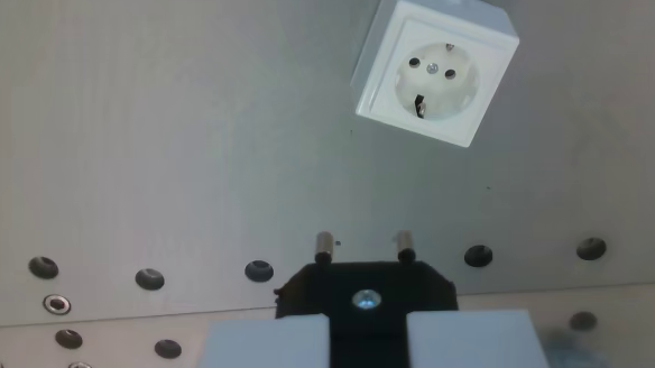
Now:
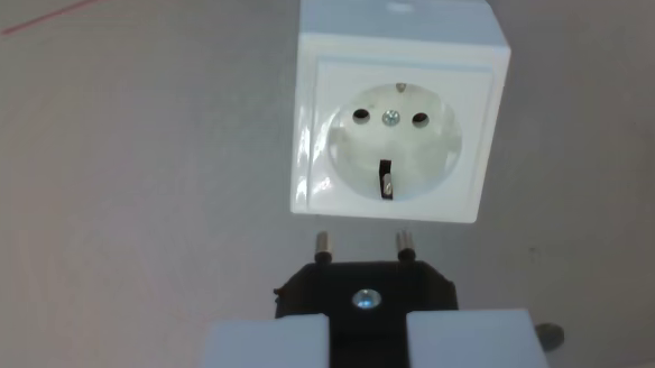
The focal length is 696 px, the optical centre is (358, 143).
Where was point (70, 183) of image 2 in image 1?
[188, 68]
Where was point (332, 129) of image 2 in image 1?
[401, 64]
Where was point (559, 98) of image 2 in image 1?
[532, 85]
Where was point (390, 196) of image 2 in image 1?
[422, 116]
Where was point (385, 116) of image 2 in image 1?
[428, 66]
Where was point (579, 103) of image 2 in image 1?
[543, 92]
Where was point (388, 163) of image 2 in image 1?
[422, 97]
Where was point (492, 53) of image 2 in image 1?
[509, 39]
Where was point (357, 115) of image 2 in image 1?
[411, 61]
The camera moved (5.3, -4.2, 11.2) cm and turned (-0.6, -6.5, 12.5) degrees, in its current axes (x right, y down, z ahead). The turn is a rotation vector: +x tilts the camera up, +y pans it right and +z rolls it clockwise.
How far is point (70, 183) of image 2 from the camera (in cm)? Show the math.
Match in image 1: (188, 68)
Lens distortion: small
With the camera's turn undone = (188, 68) rotated by (0.6, 6.5, -12.5) degrees = (256, 92)
Parallax in x = 256 - 70 = 186 px
Pixels from centre = 256 - 358 = -102 px
Depth = (focal length × move right - pixels from centre × move ahead) / parallax = (696 × 5.3 - (-102) × 11.2) / 186 = (3688.8 - (-1142.4)) / 186 = 4831.2 / 186 = 26.0 cm
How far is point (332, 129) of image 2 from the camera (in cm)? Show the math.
Match in image 1: (401, 64)
Lens distortion: small
With the camera's turn undone = (401, 64) rotated by (0.6, 6.5, -12.5) degrees = (461, 39)
Parallax in x = 461 - 332 = 129 px
Pixels from centre = 461 - 358 = 103 px
Depth = (focal length × move right - pixels from centre × move ahead) / parallax = (696 × 5.3 - 103 × 11.2) / 129 = (3688.8 - 1153.6) / 129 = 2535.2 / 129 = 19.7 cm
